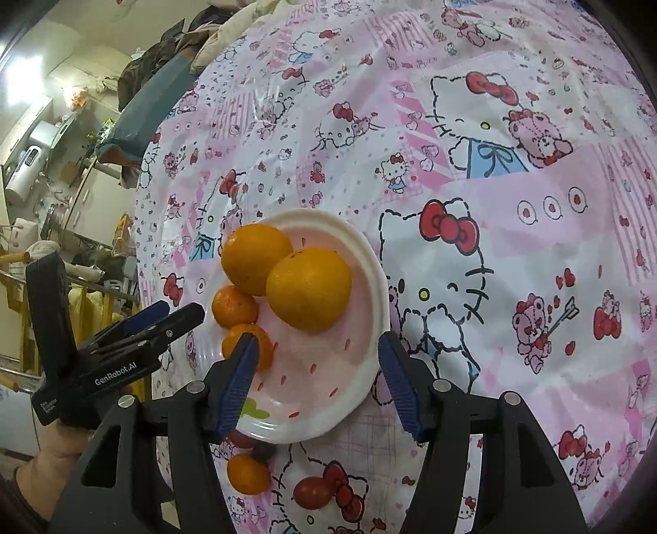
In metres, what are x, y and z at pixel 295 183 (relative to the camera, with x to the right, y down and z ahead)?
(-0.023, -0.088, 0.235)

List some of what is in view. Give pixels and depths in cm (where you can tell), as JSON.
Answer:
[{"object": "pink Hello Kitty cloth", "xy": [534, 206]}, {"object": "loose mandarin", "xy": [248, 473], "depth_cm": 16.6}, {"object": "white plate", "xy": [372, 263], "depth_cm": 16.9}, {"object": "red fruit", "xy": [311, 492], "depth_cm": 13.8}, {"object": "dark small fruit", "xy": [262, 452], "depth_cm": 18.8}]

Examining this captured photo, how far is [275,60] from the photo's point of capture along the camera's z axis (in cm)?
31.7

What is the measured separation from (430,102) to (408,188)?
0.106 metres

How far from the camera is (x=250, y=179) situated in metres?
0.275

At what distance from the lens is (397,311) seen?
6.28 inches

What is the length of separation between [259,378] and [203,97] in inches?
20.40

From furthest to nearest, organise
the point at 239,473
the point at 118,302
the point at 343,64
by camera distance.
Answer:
1. the point at 118,302
2. the point at 343,64
3. the point at 239,473

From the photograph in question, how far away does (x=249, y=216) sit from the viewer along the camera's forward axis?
0.883 ft

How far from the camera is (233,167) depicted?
321 mm

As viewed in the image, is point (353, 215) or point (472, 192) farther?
point (353, 215)

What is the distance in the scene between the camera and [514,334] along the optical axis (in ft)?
0.384

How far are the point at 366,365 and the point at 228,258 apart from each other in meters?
0.137

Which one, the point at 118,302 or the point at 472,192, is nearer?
the point at 472,192

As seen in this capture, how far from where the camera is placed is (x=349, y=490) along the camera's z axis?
0.138m

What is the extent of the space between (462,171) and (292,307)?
0.509 ft

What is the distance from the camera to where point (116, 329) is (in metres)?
0.183

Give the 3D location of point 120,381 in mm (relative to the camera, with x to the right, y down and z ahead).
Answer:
(-122, 67, 110)
